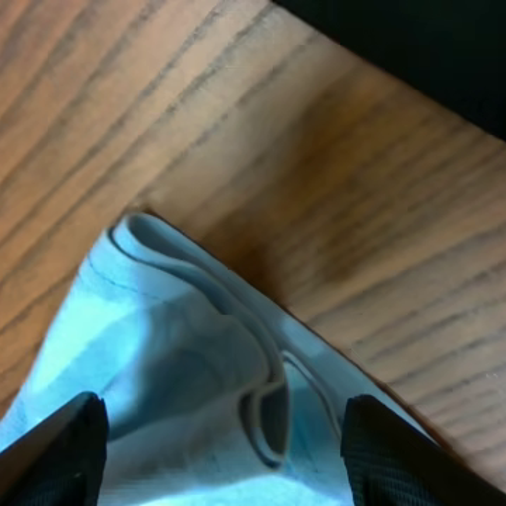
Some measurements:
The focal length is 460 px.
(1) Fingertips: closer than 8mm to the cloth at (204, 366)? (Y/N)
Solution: N
